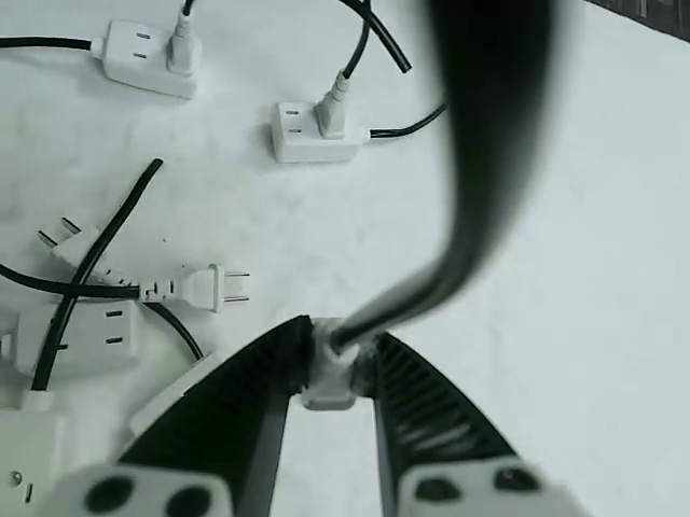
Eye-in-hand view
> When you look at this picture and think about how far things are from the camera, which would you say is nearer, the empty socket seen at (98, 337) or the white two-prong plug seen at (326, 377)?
The white two-prong plug.
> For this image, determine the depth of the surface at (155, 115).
26.5 centimetres.
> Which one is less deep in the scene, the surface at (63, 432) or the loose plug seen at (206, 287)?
The surface at (63, 432).
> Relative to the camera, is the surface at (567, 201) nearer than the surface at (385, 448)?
No.
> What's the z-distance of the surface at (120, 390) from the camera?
21.7 centimetres.
